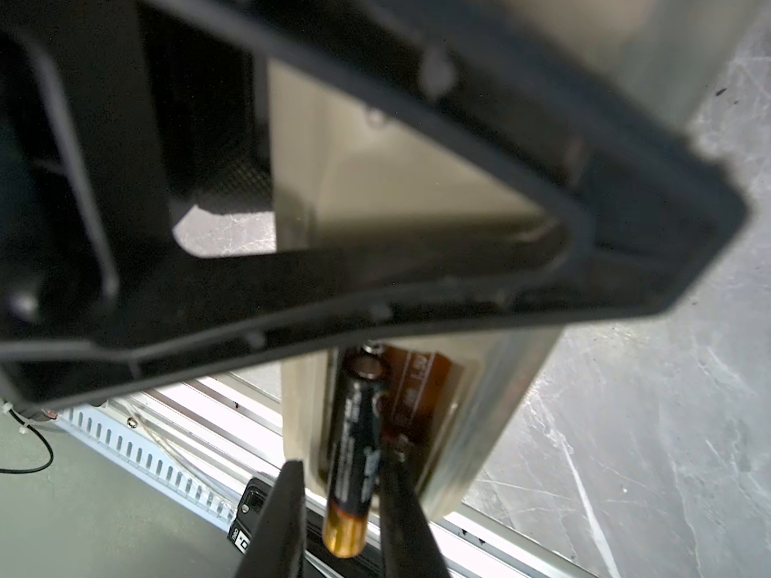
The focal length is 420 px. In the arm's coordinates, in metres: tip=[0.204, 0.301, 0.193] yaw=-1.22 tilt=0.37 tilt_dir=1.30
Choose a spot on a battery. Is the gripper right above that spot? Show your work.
Battery: pixel (365, 368)
Going straight down, the gripper lands at: (344, 482)
Gap right in the picture ≈ 0.006 m
Gap up in the picture ≈ 0.032 m
Picture right, in the arm's axes = (cos(yaw), sin(yaw)) = (cos(-1.22), sin(-1.22)) = (0.344, -0.939)
Picture up, in the arm's axes = (-sin(yaw), cos(yaw)) = (0.939, 0.344)
Move = gap right × picture right + gap up × picture up = 0.006 × (0.344, -0.939) + 0.032 × (0.939, 0.344) = (0.032, 0.005) m
Target = tip + move = (0.204, 0.301) + (0.032, 0.005) = (0.236, 0.306) m
Distance to move = √(0.032² + 0.005²) = 0.032 m
Lined up (within 0.02 m)? 0.032 ≥ 0.02, so no
